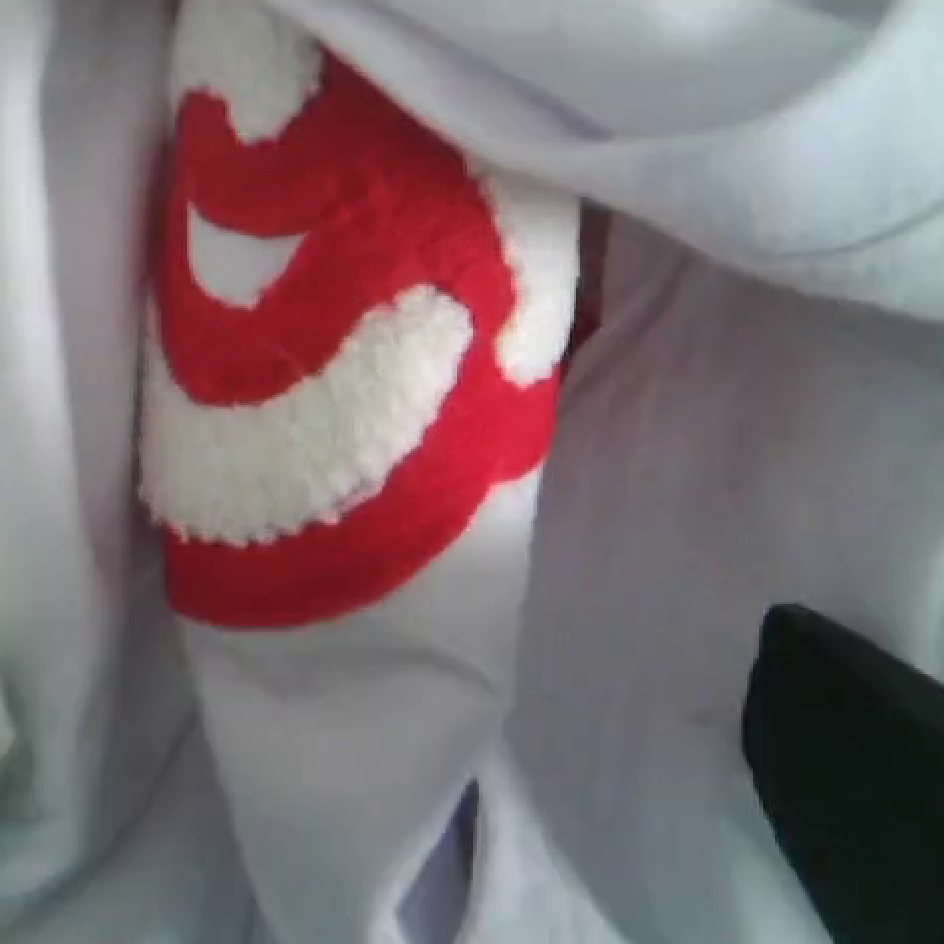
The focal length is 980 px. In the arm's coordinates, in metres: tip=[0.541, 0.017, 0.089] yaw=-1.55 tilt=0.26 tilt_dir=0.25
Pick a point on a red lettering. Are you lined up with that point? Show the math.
Red lettering: pixel (334, 571)
Where the gripper would land: (342, 686)
Error right in the image ≈ -0.002 m
Error up in the image ≈ 0.016 m
Image right, in the arm's axes = (cos(yaw), sin(yaw)) = (cos(-1.55), sin(-1.55)) = (0.021, -1.000)
Image up, in the arm's axes = (-sin(yaw), cos(yaw)) = (1.000, 0.021)
Move = error right * image right + error up * image up = -0.002 * (0.021, -1.000) + 0.016 * (1.000, 0.021) = (0.016, 0.002) m
Target = tip + move = (0.541, 0.017) + (0.016, 0.002) = (0.557, 0.019) m
Length of the move = sqrt(0.016^2 + 0.002^2) = 0.016 m
Lined up (within 0.02 m)? 0.016 < 0.02, so yes
